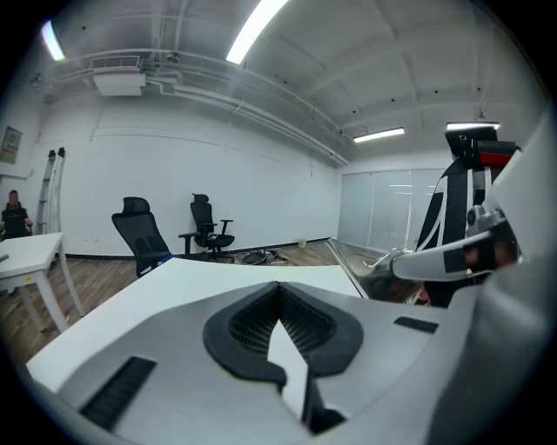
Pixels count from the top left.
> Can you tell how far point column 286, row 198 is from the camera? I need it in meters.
About 3.159 m.
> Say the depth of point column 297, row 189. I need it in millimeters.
About 3322 mm.
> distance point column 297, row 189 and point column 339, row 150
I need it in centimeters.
About 226.8 cm.
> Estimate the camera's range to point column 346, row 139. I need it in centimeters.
About 356.9 cm.
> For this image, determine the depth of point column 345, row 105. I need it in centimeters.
About 240.9 cm.
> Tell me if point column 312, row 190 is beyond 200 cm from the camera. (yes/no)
Yes.
